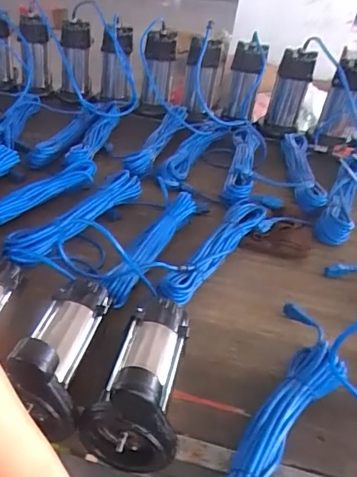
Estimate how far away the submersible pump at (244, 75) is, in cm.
134.4
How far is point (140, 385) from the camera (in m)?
0.585
